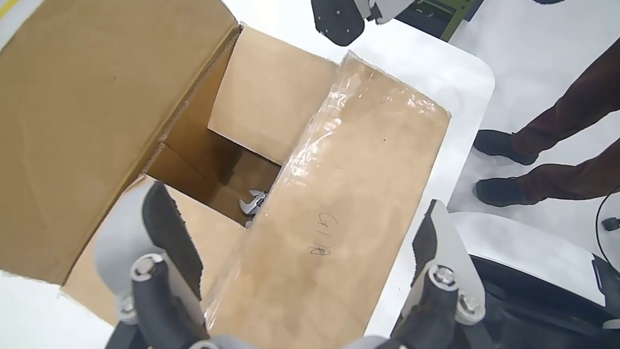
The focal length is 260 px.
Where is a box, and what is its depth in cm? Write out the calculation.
Location: (132, 73)
Endpoints: (26, 276), (225, 5)
Apparent size = √((225 − 26)² + (276 − 5)²) = 336 px
Actual size ≈ 31.0 cm
Distance = focal length × actual size / apparent size = 260 × 31.0 / 336 = 24.0 cm
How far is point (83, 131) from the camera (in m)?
0.205
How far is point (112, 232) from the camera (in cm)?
8.3
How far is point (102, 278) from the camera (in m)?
0.080
